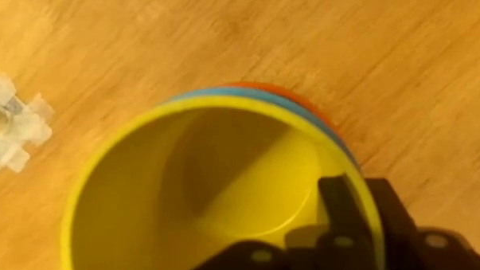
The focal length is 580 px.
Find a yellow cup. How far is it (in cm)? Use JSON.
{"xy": [126, 219], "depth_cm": 18.4}
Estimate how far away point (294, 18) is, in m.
0.280
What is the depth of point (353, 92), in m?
0.283
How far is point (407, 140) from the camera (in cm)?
28.5
